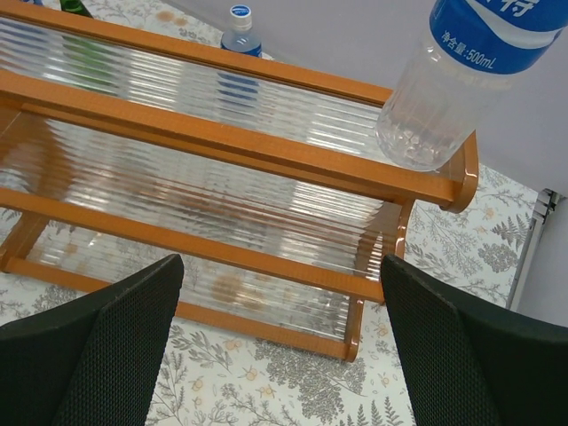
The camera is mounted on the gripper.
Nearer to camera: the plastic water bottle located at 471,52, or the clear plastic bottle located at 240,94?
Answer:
the plastic water bottle
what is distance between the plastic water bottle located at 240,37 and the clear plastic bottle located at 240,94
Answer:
0.26 metres
